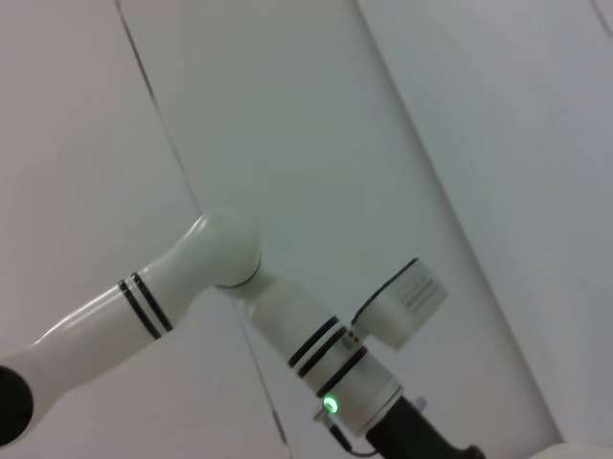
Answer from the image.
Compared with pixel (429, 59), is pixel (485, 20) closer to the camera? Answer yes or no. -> Yes
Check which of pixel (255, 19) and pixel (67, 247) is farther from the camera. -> Pixel (255, 19)
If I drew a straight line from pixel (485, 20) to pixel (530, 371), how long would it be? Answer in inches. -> Roughly 21.1 inches
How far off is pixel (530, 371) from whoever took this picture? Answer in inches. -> Roughly 36.3 inches
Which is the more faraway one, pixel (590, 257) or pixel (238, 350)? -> Pixel (238, 350)
